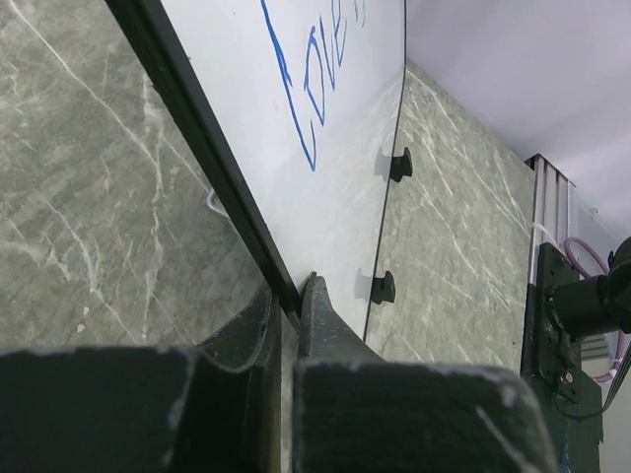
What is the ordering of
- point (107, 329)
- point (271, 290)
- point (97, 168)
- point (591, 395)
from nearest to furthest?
point (271, 290) → point (107, 329) → point (97, 168) → point (591, 395)

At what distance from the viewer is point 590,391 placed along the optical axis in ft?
1.432

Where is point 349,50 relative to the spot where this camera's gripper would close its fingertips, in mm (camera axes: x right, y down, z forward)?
(24, -114, 46)

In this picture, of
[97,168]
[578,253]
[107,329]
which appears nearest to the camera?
[107,329]

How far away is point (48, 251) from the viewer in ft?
0.770

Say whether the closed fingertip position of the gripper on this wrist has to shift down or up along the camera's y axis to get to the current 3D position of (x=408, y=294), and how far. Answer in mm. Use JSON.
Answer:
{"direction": "down", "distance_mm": 35}

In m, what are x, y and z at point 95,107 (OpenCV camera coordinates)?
(-0.164, -0.098, 0.287)

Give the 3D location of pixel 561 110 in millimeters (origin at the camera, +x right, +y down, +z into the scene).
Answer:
(366, -190, 565)

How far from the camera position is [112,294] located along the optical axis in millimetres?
243

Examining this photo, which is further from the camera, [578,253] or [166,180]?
[578,253]

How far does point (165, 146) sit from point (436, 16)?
17.10 inches

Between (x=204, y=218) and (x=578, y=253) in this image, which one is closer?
(x=204, y=218)

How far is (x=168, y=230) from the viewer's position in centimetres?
27.7

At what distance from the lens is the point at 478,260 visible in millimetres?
442

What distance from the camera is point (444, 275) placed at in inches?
15.83

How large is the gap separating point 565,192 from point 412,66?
326mm

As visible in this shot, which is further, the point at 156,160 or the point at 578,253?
the point at 578,253

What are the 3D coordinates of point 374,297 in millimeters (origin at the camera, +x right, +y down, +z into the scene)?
(52, 50, 333)

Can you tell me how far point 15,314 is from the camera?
0.214 m

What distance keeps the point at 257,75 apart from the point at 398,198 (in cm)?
33.5

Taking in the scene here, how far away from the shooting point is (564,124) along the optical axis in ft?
1.900

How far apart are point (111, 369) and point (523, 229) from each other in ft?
1.865

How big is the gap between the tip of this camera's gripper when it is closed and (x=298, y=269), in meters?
0.017

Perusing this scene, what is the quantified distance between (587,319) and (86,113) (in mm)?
522

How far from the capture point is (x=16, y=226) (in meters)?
0.232

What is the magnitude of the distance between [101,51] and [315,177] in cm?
26.7

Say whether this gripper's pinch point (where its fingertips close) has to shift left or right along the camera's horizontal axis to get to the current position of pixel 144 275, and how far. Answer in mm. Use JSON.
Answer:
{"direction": "left", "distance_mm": 108}
